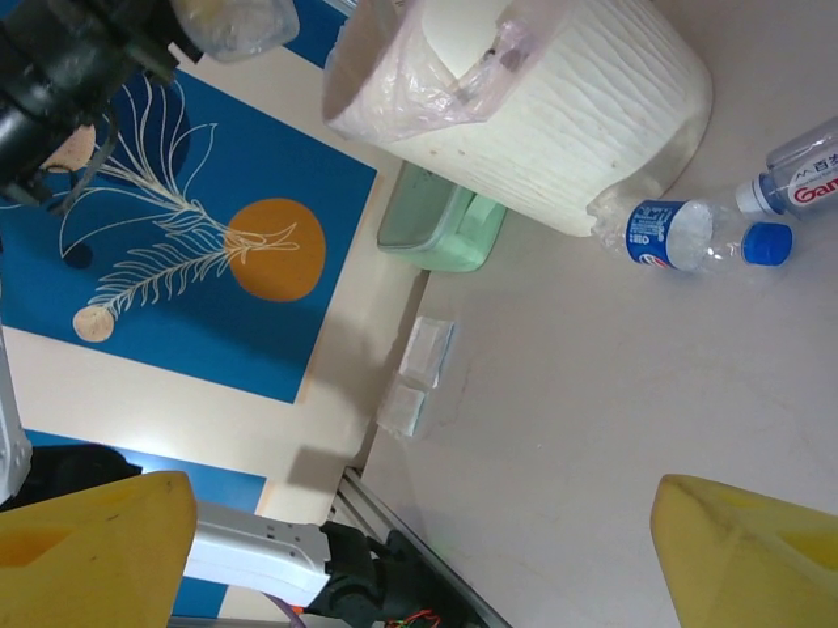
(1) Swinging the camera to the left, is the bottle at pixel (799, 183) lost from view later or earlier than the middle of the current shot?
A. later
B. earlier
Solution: B. earlier
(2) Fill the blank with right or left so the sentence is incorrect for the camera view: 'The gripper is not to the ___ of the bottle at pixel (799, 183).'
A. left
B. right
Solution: A. left
